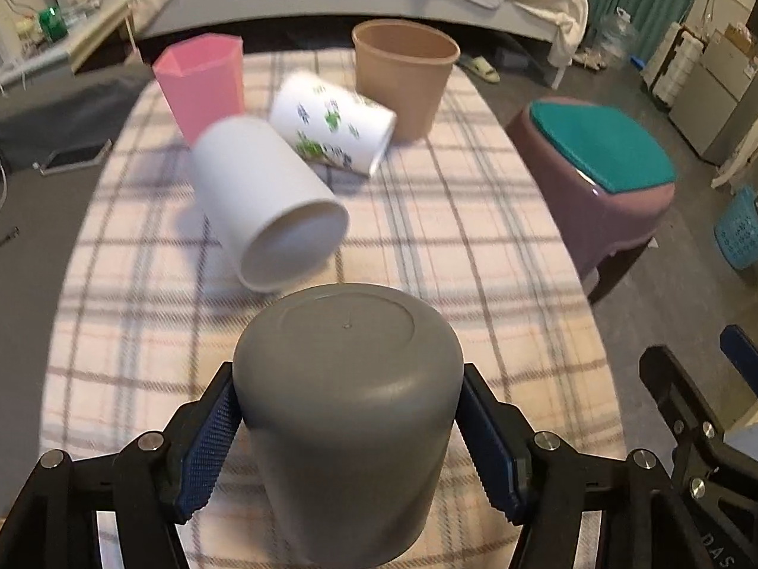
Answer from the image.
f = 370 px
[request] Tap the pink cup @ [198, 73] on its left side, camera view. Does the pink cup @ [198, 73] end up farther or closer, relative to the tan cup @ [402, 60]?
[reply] closer
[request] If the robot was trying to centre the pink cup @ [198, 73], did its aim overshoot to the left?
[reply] no
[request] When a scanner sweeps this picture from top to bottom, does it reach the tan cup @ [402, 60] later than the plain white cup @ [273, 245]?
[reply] no
